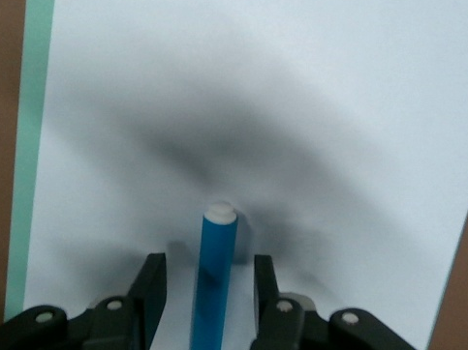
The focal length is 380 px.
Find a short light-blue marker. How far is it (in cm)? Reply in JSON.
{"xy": [212, 290], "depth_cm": 17.7}
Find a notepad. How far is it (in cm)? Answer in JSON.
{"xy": [313, 82], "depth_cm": 17.3}
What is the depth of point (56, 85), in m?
0.174
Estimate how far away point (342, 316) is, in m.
0.110
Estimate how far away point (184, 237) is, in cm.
18.6
